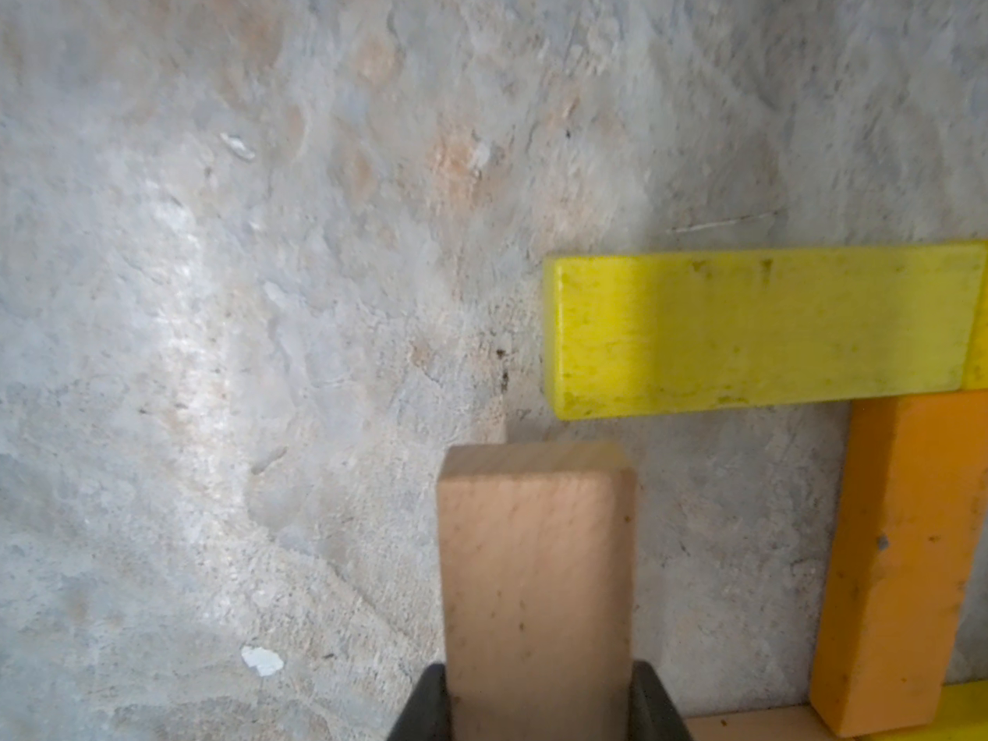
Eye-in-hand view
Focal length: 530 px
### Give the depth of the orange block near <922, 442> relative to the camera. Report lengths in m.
~0.118 m.

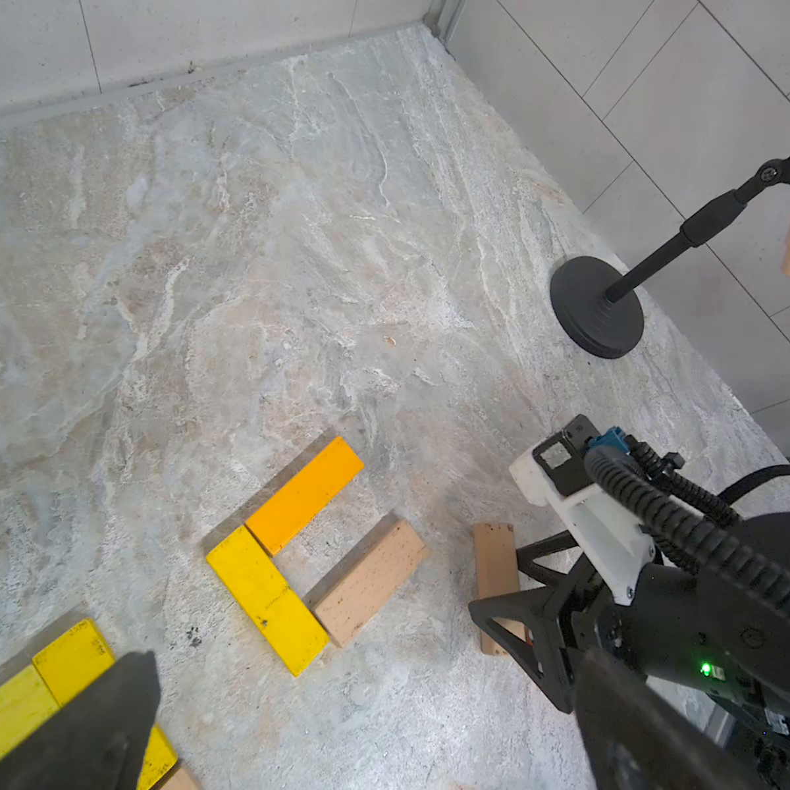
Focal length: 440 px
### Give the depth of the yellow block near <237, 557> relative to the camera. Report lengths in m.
~0.278 m.

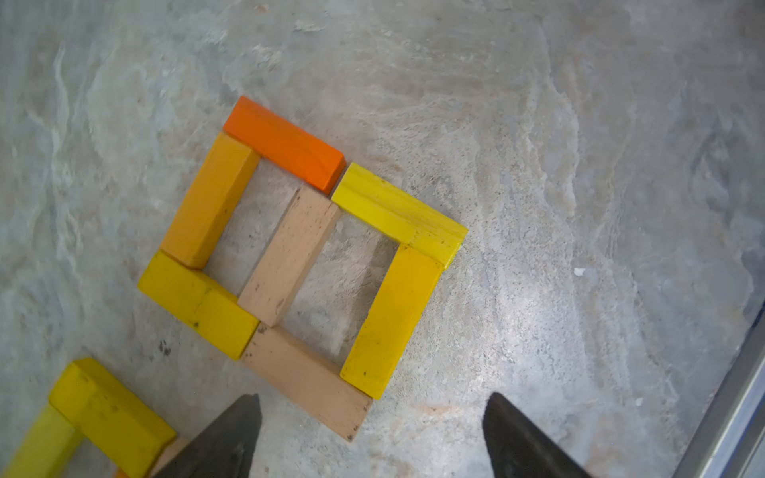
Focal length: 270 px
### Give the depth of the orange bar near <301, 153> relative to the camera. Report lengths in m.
~0.184 m.

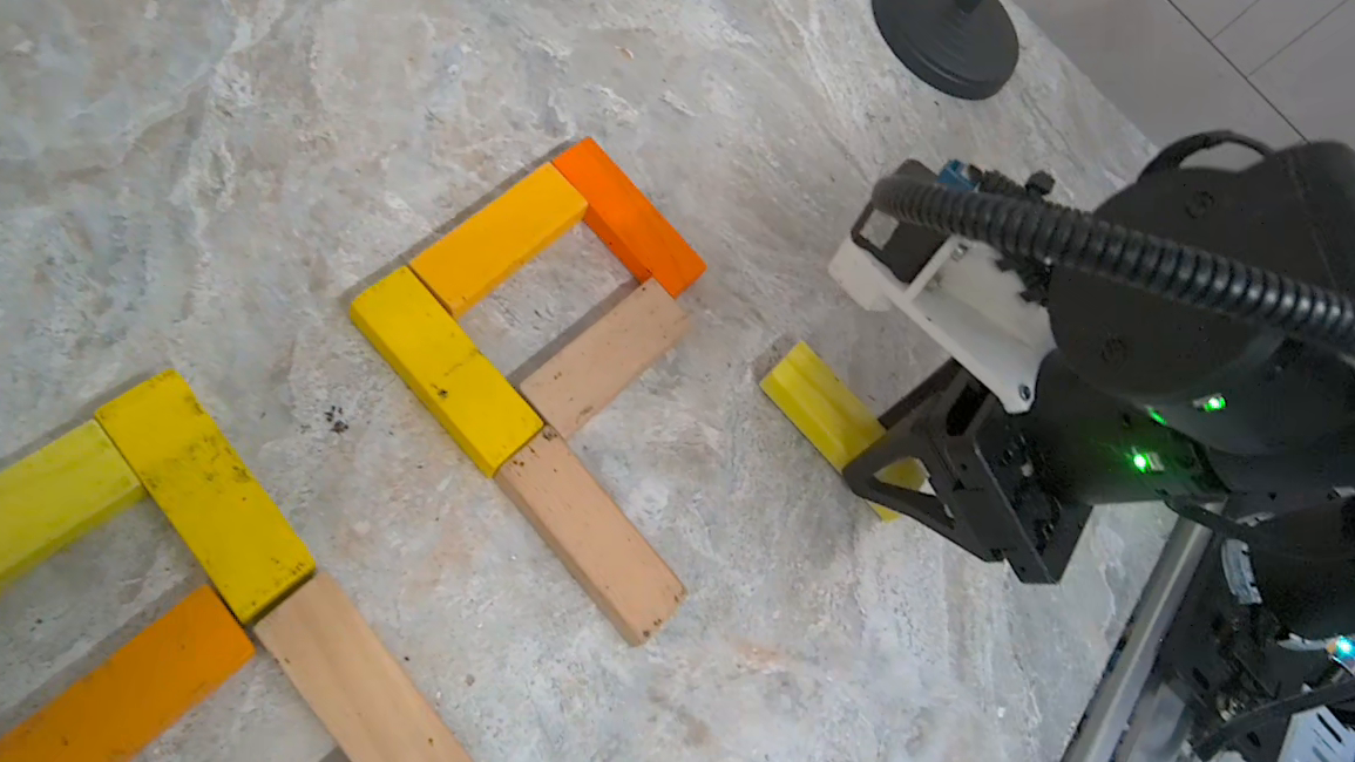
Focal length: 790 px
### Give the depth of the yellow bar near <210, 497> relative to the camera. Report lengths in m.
~0.279 m.

